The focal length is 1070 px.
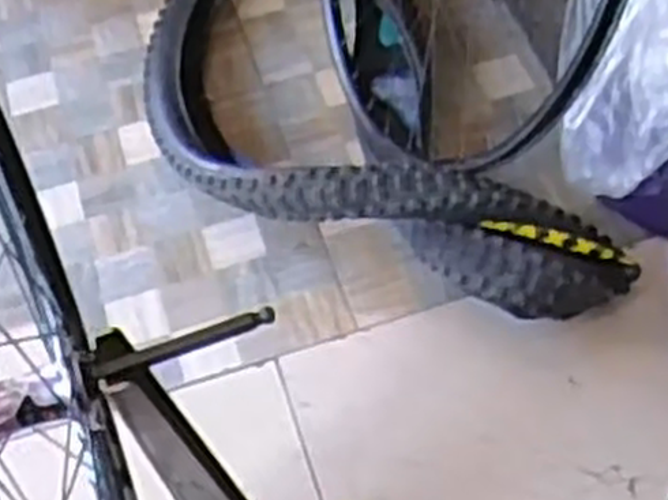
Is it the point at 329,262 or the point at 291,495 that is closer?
the point at 291,495

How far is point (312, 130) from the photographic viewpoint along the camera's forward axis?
4.488 feet

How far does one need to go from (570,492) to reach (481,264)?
243 mm

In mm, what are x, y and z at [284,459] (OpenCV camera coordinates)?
(-52, 218, 1121)

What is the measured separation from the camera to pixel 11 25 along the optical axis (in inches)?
59.88

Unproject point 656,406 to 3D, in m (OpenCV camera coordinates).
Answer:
(0.331, 0.161, 1.108)

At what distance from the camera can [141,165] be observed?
52.87 inches

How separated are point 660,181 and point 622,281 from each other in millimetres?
112

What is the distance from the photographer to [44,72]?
1.448 m

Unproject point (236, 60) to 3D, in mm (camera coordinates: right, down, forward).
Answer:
(-133, -259, 1453)

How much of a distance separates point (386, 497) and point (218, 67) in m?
0.658

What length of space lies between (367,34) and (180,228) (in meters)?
0.368

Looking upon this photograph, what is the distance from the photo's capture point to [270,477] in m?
1.122

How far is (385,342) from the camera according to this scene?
116.4cm

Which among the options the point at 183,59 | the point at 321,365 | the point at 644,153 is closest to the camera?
the point at 644,153

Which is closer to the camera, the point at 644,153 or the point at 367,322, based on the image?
the point at 644,153

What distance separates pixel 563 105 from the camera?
3.346 ft

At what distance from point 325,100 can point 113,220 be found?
31.3 centimetres

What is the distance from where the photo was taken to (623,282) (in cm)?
110.9

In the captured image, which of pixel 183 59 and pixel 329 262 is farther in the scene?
pixel 183 59

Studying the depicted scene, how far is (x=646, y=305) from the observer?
1155mm

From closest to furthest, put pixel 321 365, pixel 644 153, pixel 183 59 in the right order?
pixel 644 153
pixel 321 365
pixel 183 59

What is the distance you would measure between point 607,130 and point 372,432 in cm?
38.6
